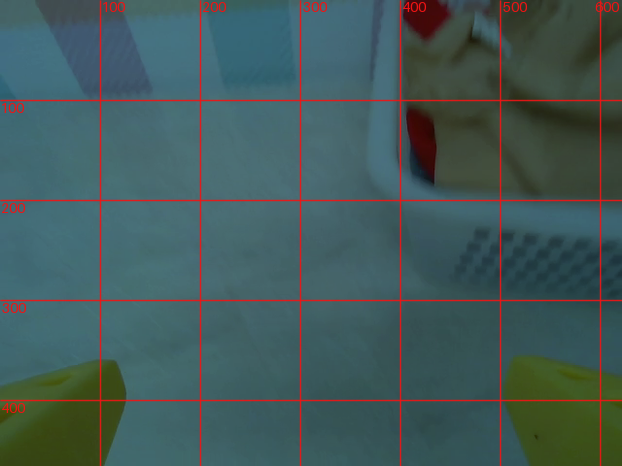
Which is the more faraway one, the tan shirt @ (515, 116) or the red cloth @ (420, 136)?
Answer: The red cloth
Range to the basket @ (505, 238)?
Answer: 17.5cm
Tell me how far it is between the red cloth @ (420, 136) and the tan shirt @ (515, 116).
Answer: 6.7cm
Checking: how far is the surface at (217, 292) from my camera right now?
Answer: 25.5cm
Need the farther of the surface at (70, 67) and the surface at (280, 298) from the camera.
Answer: The surface at (70, 67)
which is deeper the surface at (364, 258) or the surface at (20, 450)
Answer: The surface at (364, 258)
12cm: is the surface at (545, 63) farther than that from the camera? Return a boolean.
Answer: True
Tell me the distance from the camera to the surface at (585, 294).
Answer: 22.7cm
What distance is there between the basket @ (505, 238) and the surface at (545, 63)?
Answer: 14.0cm
